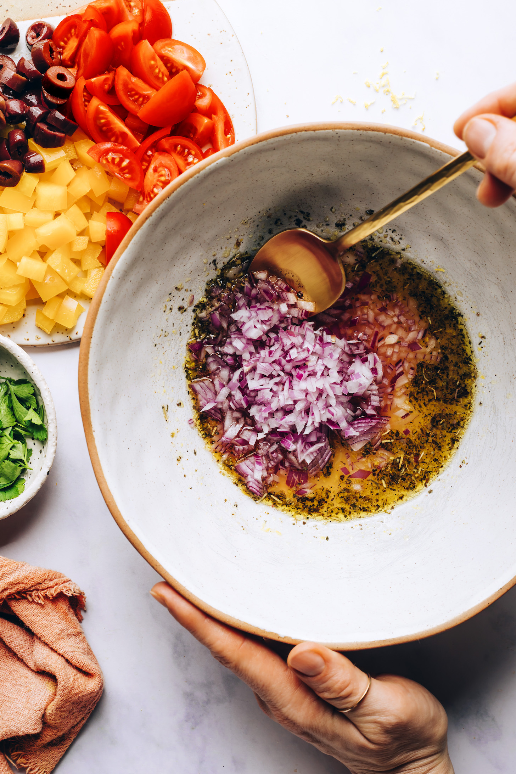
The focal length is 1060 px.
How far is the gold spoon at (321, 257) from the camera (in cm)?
52.1
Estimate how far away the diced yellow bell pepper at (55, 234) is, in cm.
52.7
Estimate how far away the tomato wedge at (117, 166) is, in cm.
52.7
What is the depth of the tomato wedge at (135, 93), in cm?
52.9
